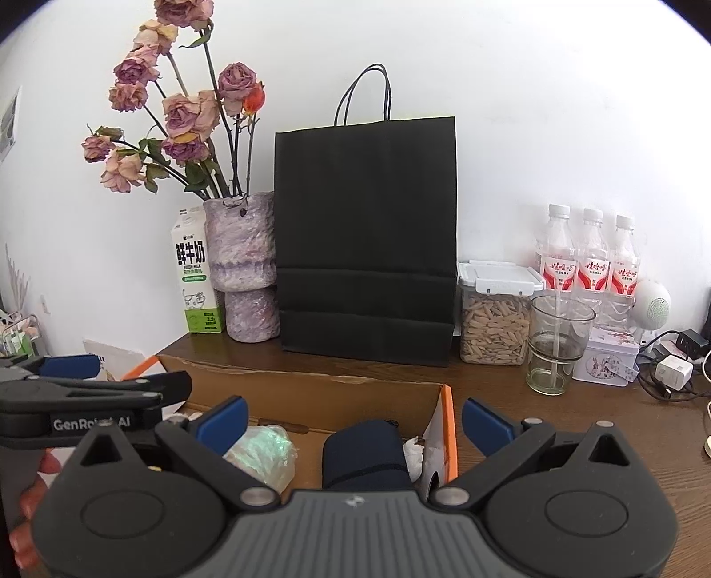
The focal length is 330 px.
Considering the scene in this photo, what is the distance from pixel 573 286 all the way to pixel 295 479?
0.457 meters

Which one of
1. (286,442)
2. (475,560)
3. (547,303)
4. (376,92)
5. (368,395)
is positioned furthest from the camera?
(376,92)

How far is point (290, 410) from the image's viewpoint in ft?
1.094

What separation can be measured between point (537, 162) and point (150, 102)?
815 mm

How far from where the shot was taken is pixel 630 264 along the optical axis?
37.8 cm

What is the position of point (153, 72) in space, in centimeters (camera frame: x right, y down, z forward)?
(-27.5, -33.8, 28.7)

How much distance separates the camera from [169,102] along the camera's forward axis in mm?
313

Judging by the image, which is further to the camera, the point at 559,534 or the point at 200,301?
the point at 200,301

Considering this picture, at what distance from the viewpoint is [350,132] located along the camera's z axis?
1.279 feet

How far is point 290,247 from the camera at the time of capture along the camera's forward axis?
0.461 m

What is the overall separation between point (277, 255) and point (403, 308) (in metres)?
0.197

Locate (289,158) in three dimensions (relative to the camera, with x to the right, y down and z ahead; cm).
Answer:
(-9.5, -22.9, 42.0)

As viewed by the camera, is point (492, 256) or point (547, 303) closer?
point (547, 303)

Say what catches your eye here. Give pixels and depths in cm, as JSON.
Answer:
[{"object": "open cardboard box", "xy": [310, 391], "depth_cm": 31.7}, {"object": "navy pouch", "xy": [365, 453], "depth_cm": 25.5}]

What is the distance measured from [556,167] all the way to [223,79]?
49.4cm

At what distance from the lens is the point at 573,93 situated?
0.342m

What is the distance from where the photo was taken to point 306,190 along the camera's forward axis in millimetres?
430

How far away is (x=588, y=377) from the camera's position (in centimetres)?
37.5
